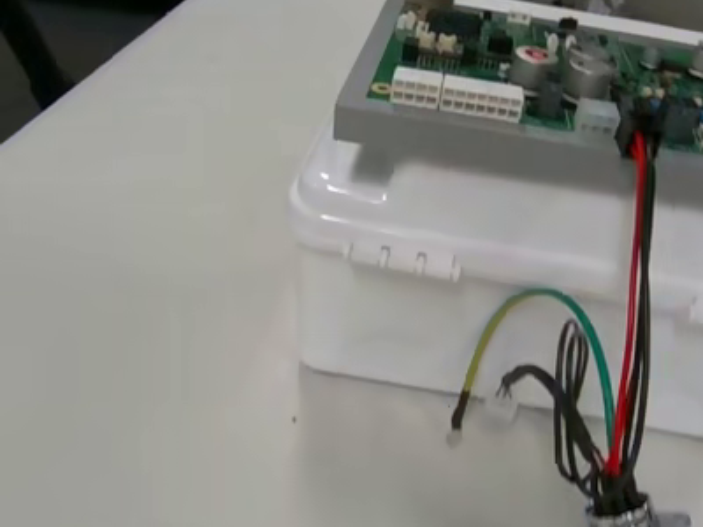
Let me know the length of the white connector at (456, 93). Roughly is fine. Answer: 0.03 metres or so.
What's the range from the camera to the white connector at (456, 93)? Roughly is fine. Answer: Somewhere near 0.27 metres.
